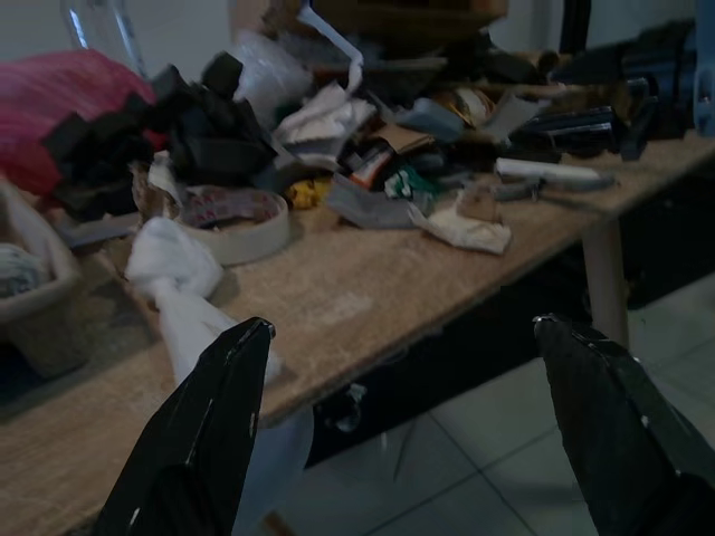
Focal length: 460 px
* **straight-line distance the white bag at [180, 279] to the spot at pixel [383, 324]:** 5 inches.
